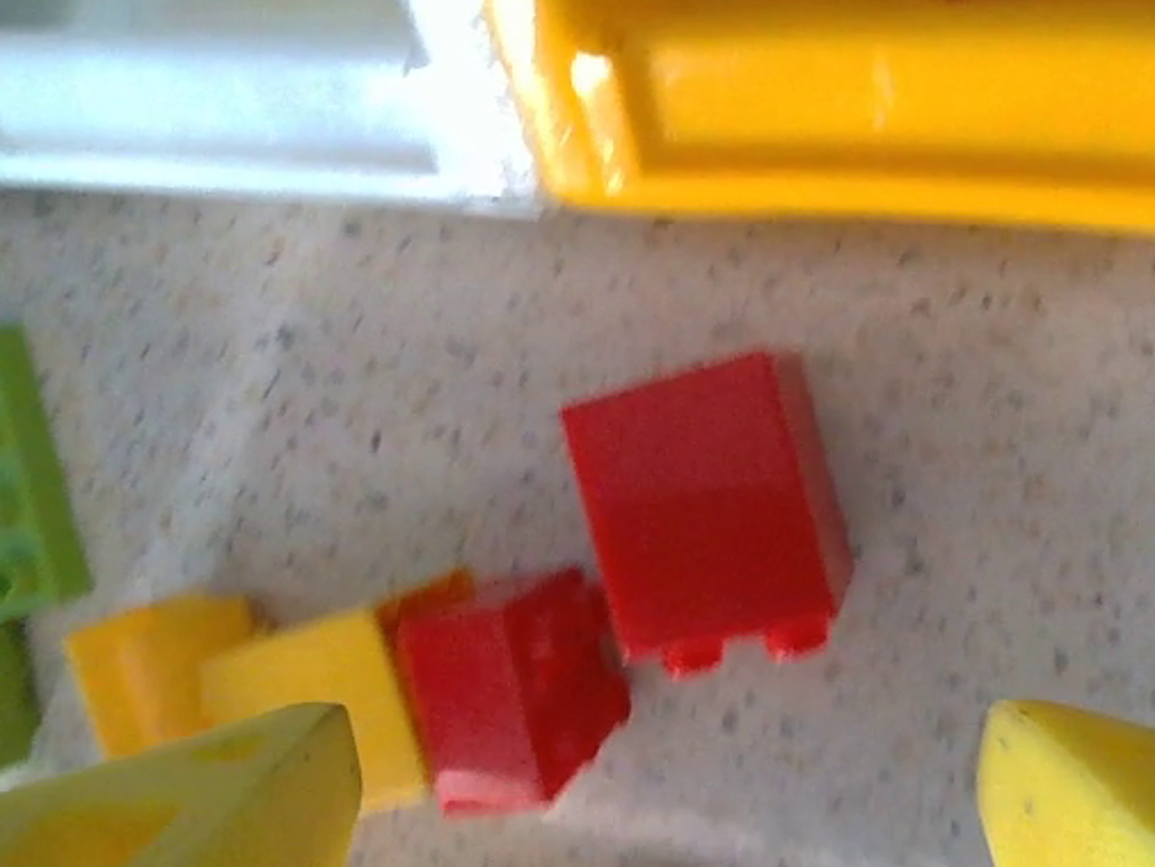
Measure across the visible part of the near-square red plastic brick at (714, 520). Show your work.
Physical size ≈ 3.8 cm
Opposite edges: (675, 374), (745, 637)
Apparent size = sqrt((745 - 675)^2 + (637 - 374)^2) = 272 px
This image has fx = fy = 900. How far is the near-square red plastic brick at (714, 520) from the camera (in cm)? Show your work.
Depth = focal length * physical size / apparent size = 900 * 3.8 / 272 = 12.6 cm
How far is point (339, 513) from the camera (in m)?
0.180
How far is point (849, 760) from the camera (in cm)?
15.2
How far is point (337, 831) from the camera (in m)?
0.089
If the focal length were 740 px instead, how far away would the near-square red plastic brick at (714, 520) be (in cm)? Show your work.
Depth = focal length * physical size / apparent size = 740 * 3.8 / 272 = 10.3 cm
